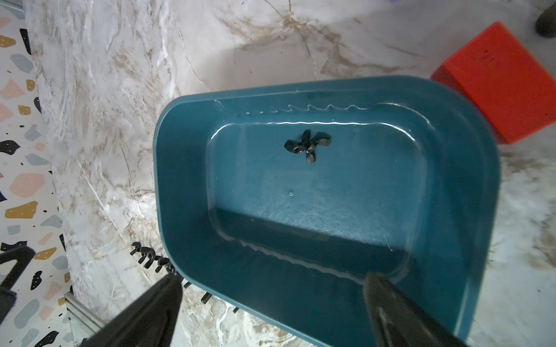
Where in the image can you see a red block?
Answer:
[496, 81]
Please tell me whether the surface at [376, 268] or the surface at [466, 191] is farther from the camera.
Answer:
The surface at [376, 268], it's more distant.
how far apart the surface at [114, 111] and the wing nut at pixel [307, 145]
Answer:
About 34.5 centimeters, straight-line.
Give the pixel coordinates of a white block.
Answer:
I'd need a view that shows the white block, and this one doesn't.
